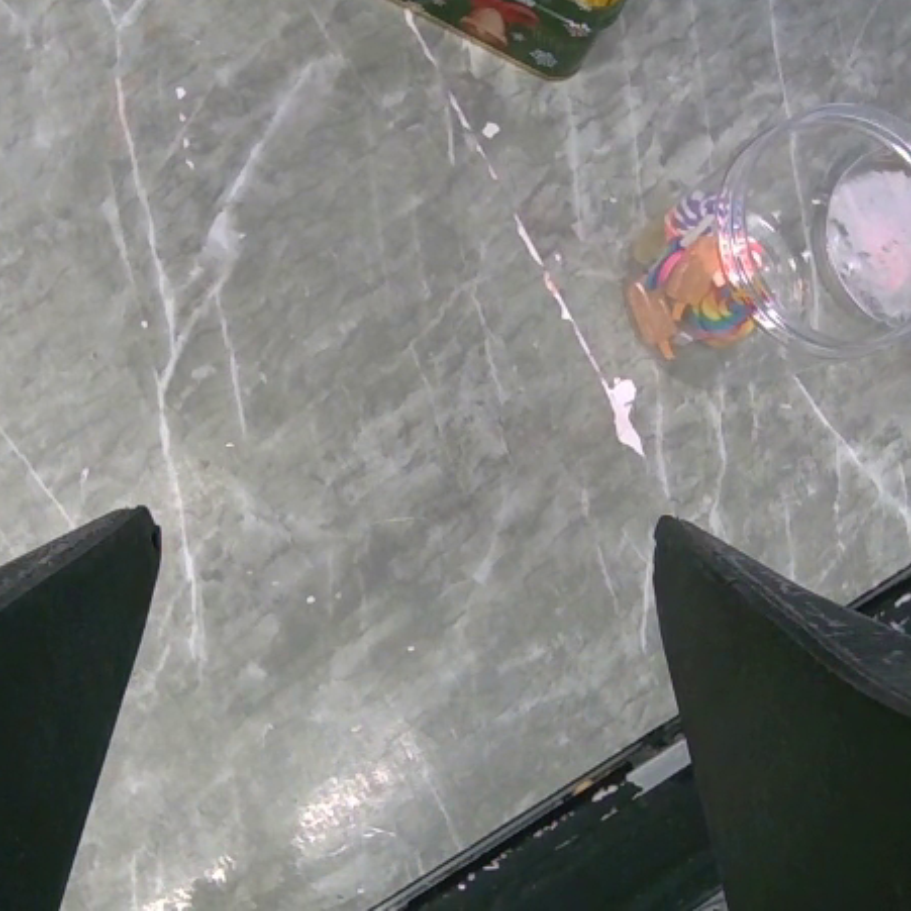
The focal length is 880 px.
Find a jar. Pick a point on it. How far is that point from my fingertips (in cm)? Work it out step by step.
Where the fingertips would meet: at (400, 534), depth ≈ 14.9 cm
Jar: at (827, 255), depth ≈ 39.1 cm
Forward = object depth − fingertip depth = 39.1 − 14.9 = 24.2 cm
Right of the fingertips ≈ 18.2 cm
Down from the fingertips ≈ -9.7 cm
Total distance = √(forward² + right² + down²) = √(24.2² + 18.2² + (-9.7)²) = 31.8 cm
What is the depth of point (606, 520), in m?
0.366
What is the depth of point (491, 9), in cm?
34.4
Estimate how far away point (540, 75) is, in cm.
37.4
